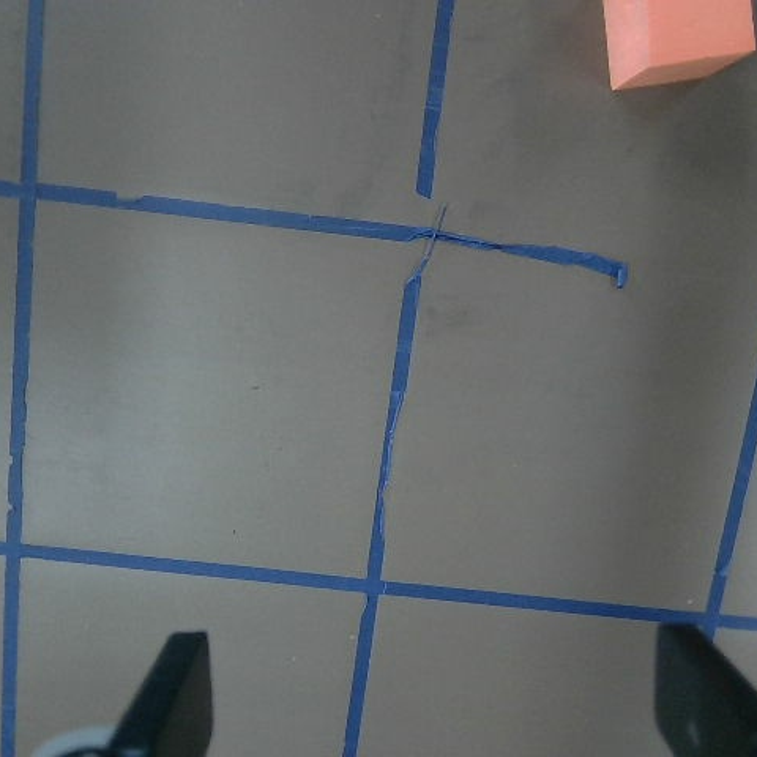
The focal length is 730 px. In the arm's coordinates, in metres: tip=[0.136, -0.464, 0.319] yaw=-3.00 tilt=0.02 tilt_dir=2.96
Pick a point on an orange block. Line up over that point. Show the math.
Orange block: at (674, 38)
Where the gripper would land: (384, 414)
Error right in the image ≈ 0.157 m
Error up in the image ≈ 0.209 m
Image right, in the arm's axes = (cos(yaw), sin(yaw)) = (cos(-3.00), sin(-3.00)) = (-0.990, -0.141)
Image up, in the arm's axes = (-sin(yaw), cos(yaw)) = (0.141, -0.990)
Move = error right × image right + error up × image up = 0.157 × (-0.990, -0.141) + 0.209 × (0.141, -0.990) = (-0.126, -0.229) m
New position = tip + move = (0.136, -0.464) + (-0.126, -0.229) = (0.010, -0.693) m
Distance to move = √((-0.126)² + (-0.229)²) = 0.261 m
Lined up already (within 0.02 m)? 0.261 ≥ 0.02, so no
